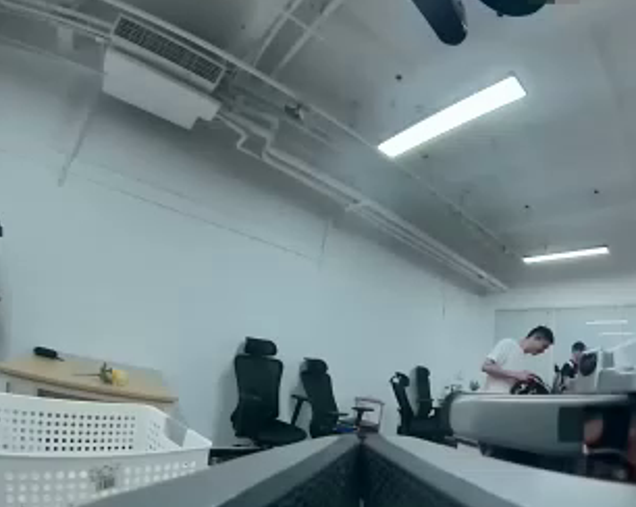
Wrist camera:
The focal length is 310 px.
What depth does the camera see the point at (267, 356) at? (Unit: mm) Maybe 2881 mm.
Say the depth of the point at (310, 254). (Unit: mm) About 3513 mm from the camera.
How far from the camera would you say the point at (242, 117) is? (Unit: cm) Close to 261.2 cm.
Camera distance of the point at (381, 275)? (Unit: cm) About 409.5 cm.
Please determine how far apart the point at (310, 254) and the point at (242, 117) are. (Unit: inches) It's about 62.8 in.
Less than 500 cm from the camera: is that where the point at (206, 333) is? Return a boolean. True
